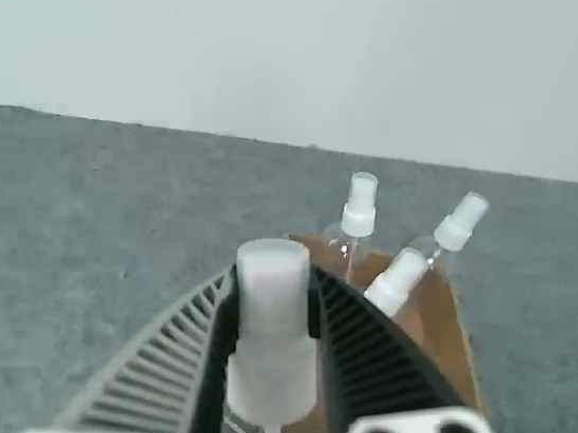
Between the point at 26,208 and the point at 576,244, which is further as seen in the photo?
the point at 576,244

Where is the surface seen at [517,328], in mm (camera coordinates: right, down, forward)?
(233, 114, 478)

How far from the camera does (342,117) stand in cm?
63.3

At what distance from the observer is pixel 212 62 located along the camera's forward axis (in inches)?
22.36

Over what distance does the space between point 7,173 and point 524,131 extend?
640mm

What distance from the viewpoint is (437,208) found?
0.61m

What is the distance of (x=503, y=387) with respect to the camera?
0.43m

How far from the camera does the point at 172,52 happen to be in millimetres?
555

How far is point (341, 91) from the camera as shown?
1.986 ft

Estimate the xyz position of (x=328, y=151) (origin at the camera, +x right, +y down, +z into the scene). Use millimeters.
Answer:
(53, -88, 642)

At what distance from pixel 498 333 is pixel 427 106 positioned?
30.8 centimetres

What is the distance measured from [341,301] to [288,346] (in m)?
0.03

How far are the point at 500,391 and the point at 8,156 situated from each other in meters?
0.53

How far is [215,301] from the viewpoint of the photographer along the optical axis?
0.378 feet

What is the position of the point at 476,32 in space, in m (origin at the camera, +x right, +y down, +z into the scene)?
(0.220, -0.217, 0.560)

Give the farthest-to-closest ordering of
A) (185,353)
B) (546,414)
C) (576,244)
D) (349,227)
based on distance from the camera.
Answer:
(576,244) → (546,414) → (349,227) → (185,353)

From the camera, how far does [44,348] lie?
1.218 feet

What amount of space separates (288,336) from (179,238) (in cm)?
36.3

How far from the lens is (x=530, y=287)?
0.52 meters

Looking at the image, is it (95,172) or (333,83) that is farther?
(333,83)

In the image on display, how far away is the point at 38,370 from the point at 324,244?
0.25 metres

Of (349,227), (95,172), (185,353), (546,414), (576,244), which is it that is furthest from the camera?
(576,244)
